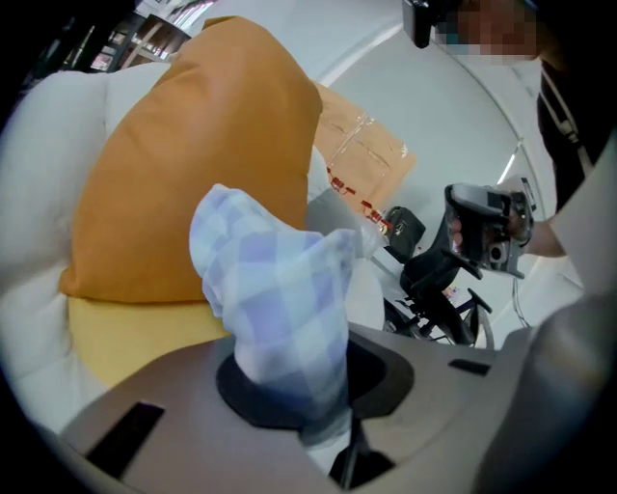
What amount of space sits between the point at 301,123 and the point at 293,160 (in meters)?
0.067

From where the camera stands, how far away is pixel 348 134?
29.49 inches

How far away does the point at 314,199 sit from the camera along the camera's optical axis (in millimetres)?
466

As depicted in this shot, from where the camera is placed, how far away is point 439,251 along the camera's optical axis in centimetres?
63.5

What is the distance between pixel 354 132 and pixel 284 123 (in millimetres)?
851

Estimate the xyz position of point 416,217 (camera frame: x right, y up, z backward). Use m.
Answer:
(0.901, 0.251, -1.052)

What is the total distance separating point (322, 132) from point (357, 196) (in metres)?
0.477

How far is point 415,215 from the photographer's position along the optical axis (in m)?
1.071

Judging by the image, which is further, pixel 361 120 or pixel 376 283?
pixel 361 120

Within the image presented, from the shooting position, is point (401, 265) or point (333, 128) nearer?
point (333, 128)

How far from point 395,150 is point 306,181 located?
3.003 feet

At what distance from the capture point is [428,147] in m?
0.830

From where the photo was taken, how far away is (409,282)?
792 mm

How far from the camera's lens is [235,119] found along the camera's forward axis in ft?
0.358

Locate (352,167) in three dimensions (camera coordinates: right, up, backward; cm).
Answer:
(26.5, 49.8, -82.1)

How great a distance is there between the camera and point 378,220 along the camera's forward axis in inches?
28.31

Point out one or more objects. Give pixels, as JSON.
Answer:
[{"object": "blue-and-white checked cloth", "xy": [281, 289]}, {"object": "orange cushion", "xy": [193, 164]}]

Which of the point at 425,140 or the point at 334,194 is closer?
the point at 334,194
